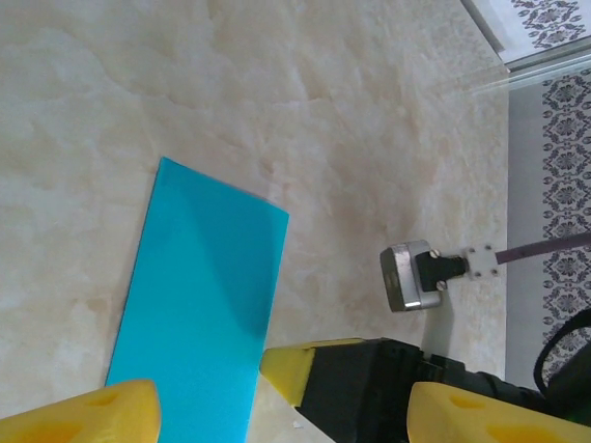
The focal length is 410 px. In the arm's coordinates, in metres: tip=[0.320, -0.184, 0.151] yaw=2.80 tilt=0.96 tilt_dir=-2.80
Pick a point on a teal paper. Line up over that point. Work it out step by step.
Teal paper: at (194, 327)
Spot straight below the gripper: (63, 343)
Gap right in the picture ≈ 0.070 m
Gap up in the picture ≈ 0.003 m
Picture right, in the arm's axes = (cos(yaw), sin(yaw)) = (cos(2.80), sin(2.80)) = (-0.942, 0.335)
Picture up, in the arm's axes = (-sin(yaw), cos(yaw)) = (-0.335, -0.942)
Move = gap right × picture right + gap up × picture up = 0.070 × (-0.942, 0.335) + 0.003 × (-0.335, -0.942) = (-0.067, 0.021) m
New position = tip + move = (0.320, -0.184) + (-0.067, 0.021) = (0.253, -0.163) m
Distance to move = √((-0.067)² + 0.021²) = 0.070 m
Lined up already (within 0.02 m)? 0.070 ≥ 0.02, so no
